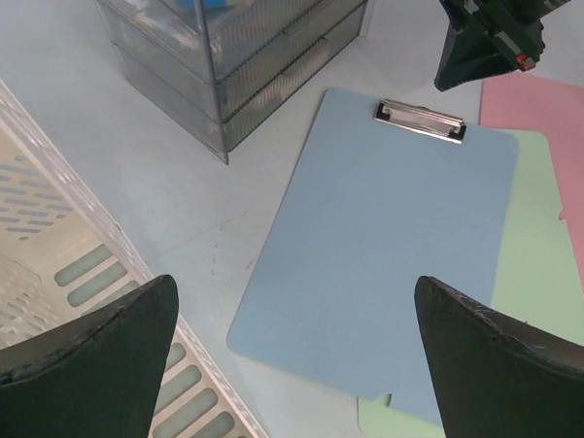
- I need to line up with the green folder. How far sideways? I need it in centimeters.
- right: 23.0 cm
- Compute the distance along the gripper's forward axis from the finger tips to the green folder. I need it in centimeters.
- 12.8 cm
